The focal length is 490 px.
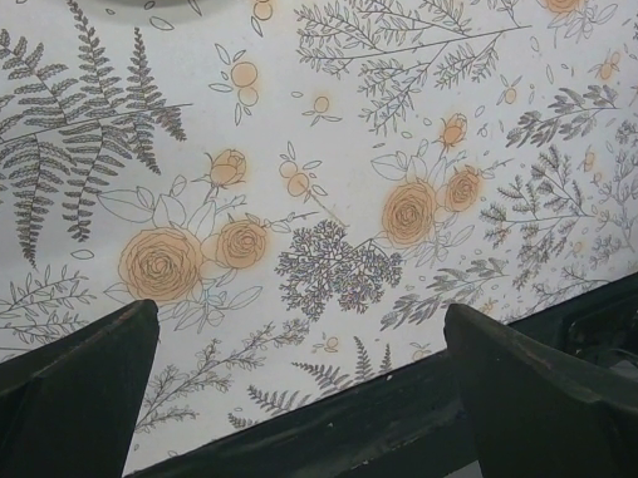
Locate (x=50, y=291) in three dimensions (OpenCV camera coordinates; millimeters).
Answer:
(-120, 24, 215)

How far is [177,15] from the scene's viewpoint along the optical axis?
20.8cm

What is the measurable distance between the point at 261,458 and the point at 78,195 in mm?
192

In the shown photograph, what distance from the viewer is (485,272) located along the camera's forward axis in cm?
34.5

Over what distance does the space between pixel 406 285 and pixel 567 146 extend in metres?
0.154

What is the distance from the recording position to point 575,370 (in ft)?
0.302

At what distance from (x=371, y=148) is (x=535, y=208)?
0.149 metres

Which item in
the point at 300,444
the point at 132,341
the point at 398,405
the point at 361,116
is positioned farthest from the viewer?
the point at 398,405

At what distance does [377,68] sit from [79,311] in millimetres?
191

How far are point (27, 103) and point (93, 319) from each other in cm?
9.9

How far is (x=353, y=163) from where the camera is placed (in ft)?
0.885

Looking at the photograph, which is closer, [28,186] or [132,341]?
[132,341]

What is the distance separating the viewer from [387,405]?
0.339 m

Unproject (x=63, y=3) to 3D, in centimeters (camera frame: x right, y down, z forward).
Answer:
(-9.9, -9.1, 18.8)

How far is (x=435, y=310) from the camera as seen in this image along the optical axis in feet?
1.092

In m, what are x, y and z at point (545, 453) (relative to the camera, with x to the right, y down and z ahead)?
(0.041, 0.039, 0.089)

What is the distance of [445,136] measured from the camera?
29.4cm

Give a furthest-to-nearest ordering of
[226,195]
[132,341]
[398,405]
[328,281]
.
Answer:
[398,405] → [328,281] → [226,195] → [132,341]

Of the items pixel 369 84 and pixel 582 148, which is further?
pixel 582 148

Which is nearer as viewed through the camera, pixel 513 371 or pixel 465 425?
pixel 513 371

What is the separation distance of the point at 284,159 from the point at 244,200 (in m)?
0.029

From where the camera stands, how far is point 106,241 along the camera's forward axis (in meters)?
0.220

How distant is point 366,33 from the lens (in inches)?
9.90
